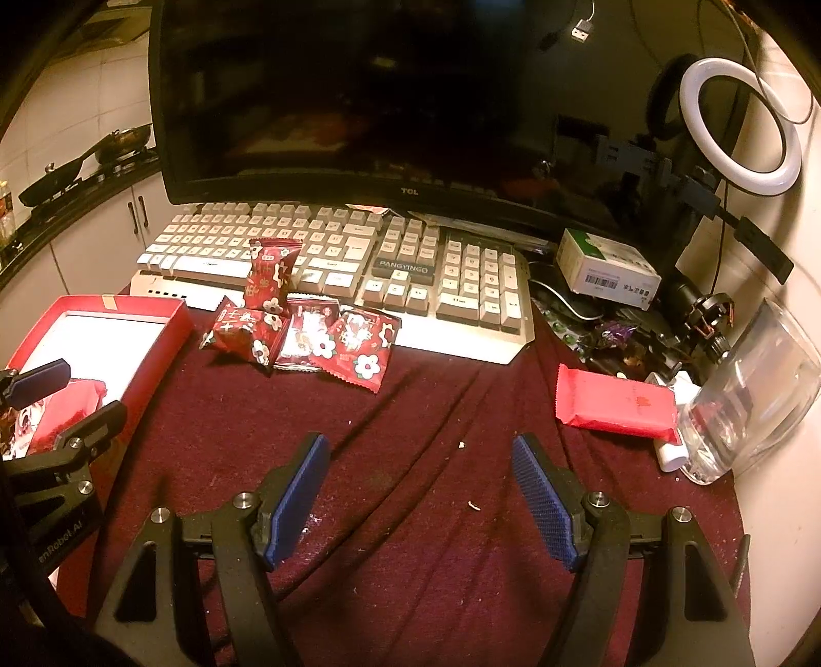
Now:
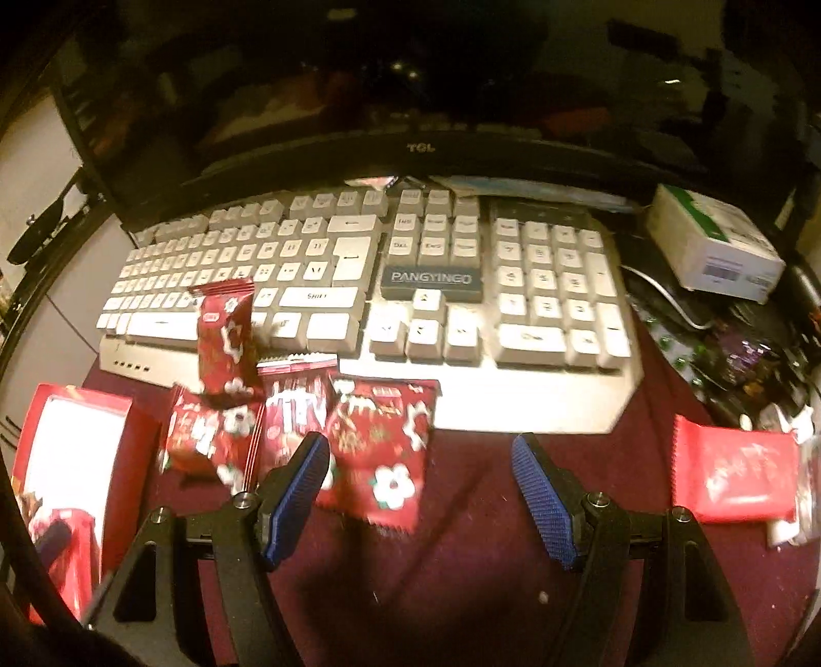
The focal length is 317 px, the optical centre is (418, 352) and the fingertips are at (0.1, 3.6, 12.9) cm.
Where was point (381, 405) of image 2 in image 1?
[367, 319]
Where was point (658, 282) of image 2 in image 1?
[556, 291]
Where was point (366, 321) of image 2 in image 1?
[360, 285]
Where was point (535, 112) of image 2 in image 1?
[494, 179]
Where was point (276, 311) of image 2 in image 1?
[305, 268]
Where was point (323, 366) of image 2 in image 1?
[330, 303]
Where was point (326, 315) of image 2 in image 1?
[338, 274]
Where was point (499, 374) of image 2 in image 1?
[437, 322]
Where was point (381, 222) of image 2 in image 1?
[377, 233]
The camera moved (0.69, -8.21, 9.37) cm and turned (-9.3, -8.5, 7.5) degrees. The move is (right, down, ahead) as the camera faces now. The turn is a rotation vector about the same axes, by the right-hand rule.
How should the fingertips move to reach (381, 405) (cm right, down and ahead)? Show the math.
Same point in image 1: (367, 319)
Lens distortion: small
Corrected for the turn = (367, 319) rotated by (9.3, 8.5, -7.5) degrees = (406, 271)
Parallax in y = 271 - 405 = -134 px
Pixels from centre = 271 - 352 = -81 px
Depth = (focal length * move down - pixels from centre * move ahead) / parallax = (317 * (-8.21) - (-81) * 9.37) / (-134) = (-2602.57 - (-758.97)) / (-134) = -1843.6 / (-134) = 13.8 cm
Right of the camera = (x - centre x) * depth / focal length = (381 - 418) * 13.8 / 317 = -1.6 cm
Down from the camera = (y - centre y) * depth / focal length = (405 - 352) * 13.8 / 317 = 2.3 cm
From the fingertips = (right, down, depth) - fingertips = (-1.6, 2.3, 13.8) - (0.1, 3.6, 12.9) = (-1.7, -1.3, 0.9) cm
Is that point where the fingertips would close? maybe
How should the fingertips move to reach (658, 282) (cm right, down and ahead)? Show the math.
Same point in image 1: (556, 291)
Lens distortion: noticeable, but triangulation still works here
Corrected for the turn = (556, 291) rotated by (9.3, 8.5, -7.5) degrees = (611, 204)
Parallax in y = 204 - 282 = -78 px
Pixels from centre = 204 - 352 = -148 px
Depth = (focal length * move down - pixels from centre * move ahead) / parallax = (317 * (-8.21) - (-148) * 9.37) / (-78) = (-2602.57 - (-1386.76)) / (-78) = -1215.81 / (-78) = 15.6 cm
Right of the camera ~ 15.4 cm
Down from the camera ~ -4.5 cm
From the fingertips = (right, down, depth) - fingertips = (15.4, -4.5, 15.6) - (0.1, 3.6, 12.9) = (15.3, -8.1, 2.7) cm
Is that point where the fingertips would close? no
